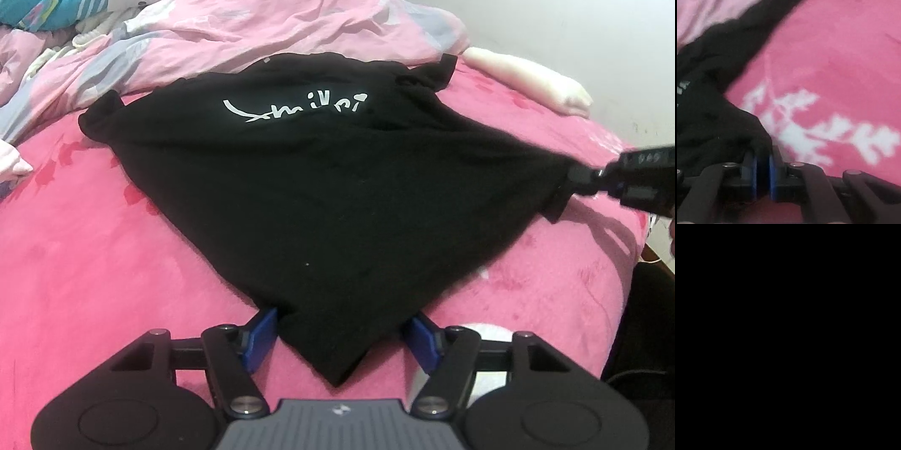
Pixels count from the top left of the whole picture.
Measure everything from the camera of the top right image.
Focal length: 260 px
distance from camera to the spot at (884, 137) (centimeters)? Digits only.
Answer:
16.2
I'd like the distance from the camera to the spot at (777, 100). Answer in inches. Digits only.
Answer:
10.0
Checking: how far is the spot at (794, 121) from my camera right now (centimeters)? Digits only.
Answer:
22.0
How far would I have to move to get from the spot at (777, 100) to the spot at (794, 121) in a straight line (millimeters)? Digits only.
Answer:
41
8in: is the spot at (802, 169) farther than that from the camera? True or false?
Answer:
False.
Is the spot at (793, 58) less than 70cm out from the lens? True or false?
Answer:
True.
